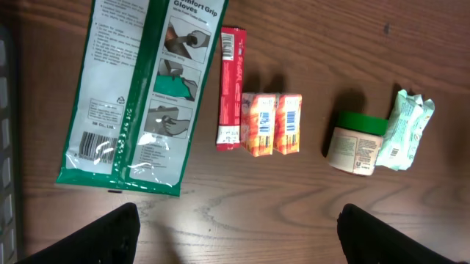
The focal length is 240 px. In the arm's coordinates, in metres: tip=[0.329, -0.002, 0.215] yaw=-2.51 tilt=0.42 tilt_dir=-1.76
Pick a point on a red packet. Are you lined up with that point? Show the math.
Red packet: pixel (232, 34)
Where the gripper would land: (182, 131)
Offset right in the image ~ 0.065 m
Offset up in the image ~ 0.119 m
Image right, in the arm's axes = (cos(yaw), sin(yaw)) = (cos(-2.51), sin(-2.51)) = (-0.807, -0.590)
Image up, in the arm's axes = (-sin(yaw), cos(yaw)) = (0.590, -0.807)
Move = offset right * image right + offset up * image up = 0.065 * (-0.807, -0.590) + 0.119 * (0.590, -0.807) = (0.018, -0.134) m
New position = tip + move = (0.329, -0.002) + (0.018, -0.134) = (0.347, -0.136) m
Length of the move = sqrt(0.018**2 + (-0.134)**2) = 0.135 m
Lined up (within 0.02 m)? 0.135 >= 0.02, so no
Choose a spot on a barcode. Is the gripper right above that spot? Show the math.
Barcode: pixel (97, 144)
Where the gripper would land: (182, 131)
Offset right in the image ~ -0.093 m
Offset up in the image ~ -0.011 m
Image right, in the arm's axes = (cos(yaw), sin(yaw)) = (cos(-2.51), sin(-2.51)) = (-0.807, -0.590)
Image up, in the arm's axes = (-sin(yaw), cos(yaw)) = (0.590, -0.807)
Move = offset right * image right + offset up * image up = -0.093 * (-0.807, -0.590) + (-0.011) * (0.590, -0.807) = (0.069, 0.064) m
New position = tip + move = (0.329, -0.002) + (0.069, 0.064) = (0.398, 0.062) m
Length of the move = sqrt(0.069**2 + 0.064**2) = 0.094 m
Lined up (within 0.02 m)? 0.094 >= 0.02, so no
